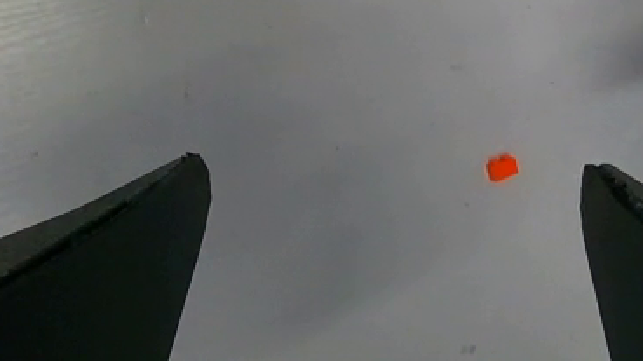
The distance from the fingertips to the small orange lego is 25.0 centimeters.
